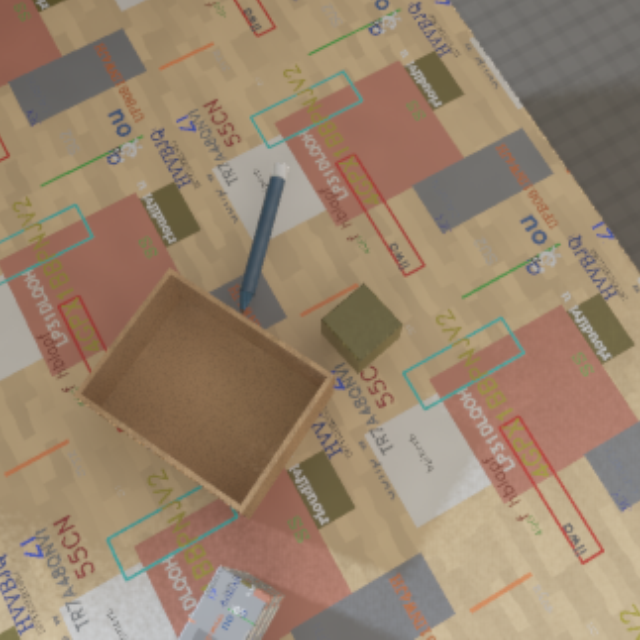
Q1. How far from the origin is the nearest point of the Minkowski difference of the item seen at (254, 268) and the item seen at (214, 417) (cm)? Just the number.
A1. 1.0

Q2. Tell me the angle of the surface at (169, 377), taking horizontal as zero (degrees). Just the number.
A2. 0

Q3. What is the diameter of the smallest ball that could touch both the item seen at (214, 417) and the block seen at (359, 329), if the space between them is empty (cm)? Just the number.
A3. 2.4

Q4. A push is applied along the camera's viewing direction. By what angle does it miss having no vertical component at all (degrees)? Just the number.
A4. 75

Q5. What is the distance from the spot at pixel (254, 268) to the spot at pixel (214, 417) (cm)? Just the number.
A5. 12.3

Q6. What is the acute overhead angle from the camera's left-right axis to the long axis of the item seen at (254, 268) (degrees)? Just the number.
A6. 77

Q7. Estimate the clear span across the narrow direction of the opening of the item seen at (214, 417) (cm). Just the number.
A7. 10.9

